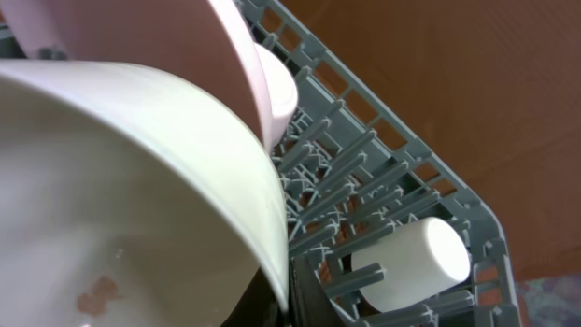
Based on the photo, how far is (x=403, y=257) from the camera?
0.855 feet

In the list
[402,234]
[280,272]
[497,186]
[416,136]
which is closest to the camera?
[280,272]

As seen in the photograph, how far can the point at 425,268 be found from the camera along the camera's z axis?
0.250m

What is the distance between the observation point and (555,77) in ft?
1.302

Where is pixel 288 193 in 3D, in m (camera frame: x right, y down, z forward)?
(-0.003, 0.033, 0.329)

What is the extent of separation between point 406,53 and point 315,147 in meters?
0.225

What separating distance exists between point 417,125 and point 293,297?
1.635 feet

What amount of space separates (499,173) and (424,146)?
0.610 feet

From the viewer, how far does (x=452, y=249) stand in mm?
259

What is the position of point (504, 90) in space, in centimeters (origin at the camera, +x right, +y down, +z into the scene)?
(30.2, -10.3, 42.9)

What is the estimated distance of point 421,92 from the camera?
0.486m

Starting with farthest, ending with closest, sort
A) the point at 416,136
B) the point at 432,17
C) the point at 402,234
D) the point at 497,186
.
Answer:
the point at 497,186 → the point at 432,17 → the point at 416,136 → the point at 402,234

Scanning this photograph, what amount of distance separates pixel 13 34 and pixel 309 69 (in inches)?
10.73

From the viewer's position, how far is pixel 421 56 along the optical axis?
1.524 ft

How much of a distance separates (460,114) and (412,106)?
7.2 centimetres

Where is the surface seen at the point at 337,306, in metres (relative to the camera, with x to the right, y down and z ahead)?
(0.045, 0.136, 0.288)

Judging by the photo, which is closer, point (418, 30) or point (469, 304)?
point (469, 304)

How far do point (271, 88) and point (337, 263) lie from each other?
0.188m

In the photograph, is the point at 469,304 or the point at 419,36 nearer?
the point at 469,304

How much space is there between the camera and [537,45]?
15.48 inches

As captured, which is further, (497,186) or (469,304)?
(497,186)

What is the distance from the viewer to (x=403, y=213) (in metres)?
0.387

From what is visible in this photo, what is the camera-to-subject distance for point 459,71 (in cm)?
44.8
